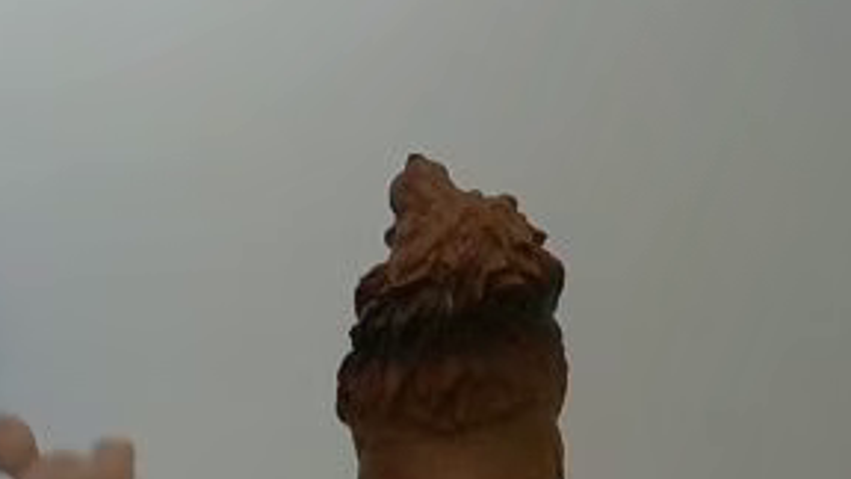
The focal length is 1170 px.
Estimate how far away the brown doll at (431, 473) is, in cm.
16.1
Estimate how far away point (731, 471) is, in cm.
28.3
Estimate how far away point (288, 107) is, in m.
0.369
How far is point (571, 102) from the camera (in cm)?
38.3
